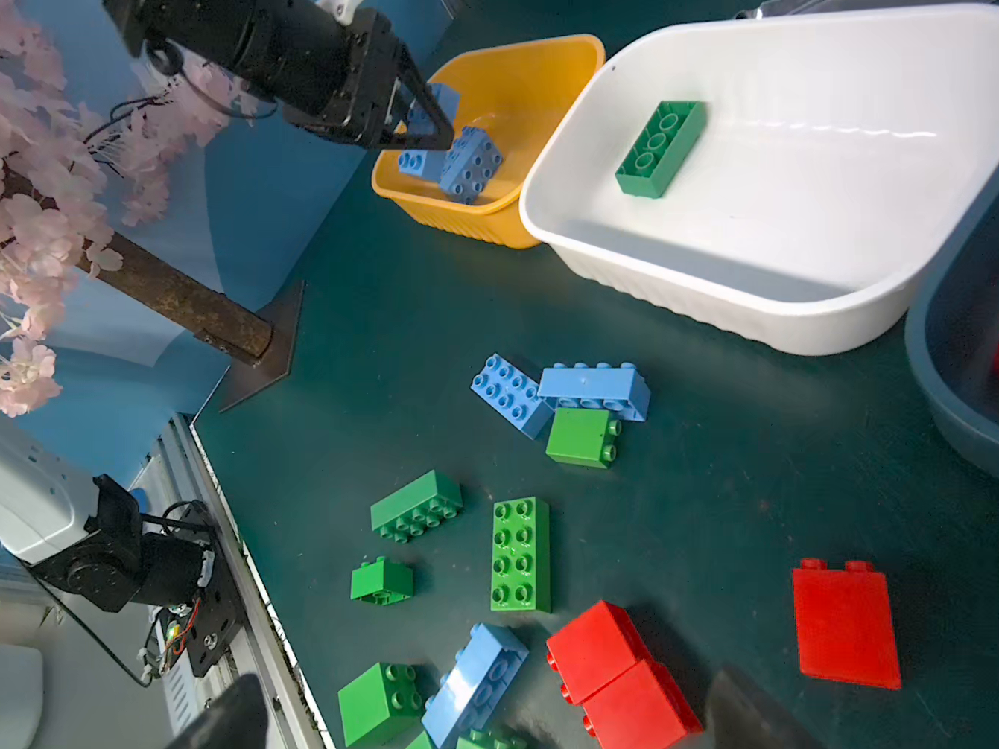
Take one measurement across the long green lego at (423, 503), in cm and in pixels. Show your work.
Actual size: about 7.0 cm
Opposite edges: (376, 532), (457, 484)
Size in the image = sqrt((457 - 376)^2 + (532 - 484)^2) = 94 px
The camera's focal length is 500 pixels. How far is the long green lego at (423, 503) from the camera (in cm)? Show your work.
Depth = focal length * actual size / size in the image = 500 * 7.0 / 94 = 37.2 cm
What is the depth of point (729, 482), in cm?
27.2
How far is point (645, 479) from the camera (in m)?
0.300
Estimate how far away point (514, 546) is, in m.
0.312
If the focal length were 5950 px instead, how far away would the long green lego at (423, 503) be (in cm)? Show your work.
Depth = focal length * actual size / size in the image = 5950 * 7.0 / 94 = 443.1 cm
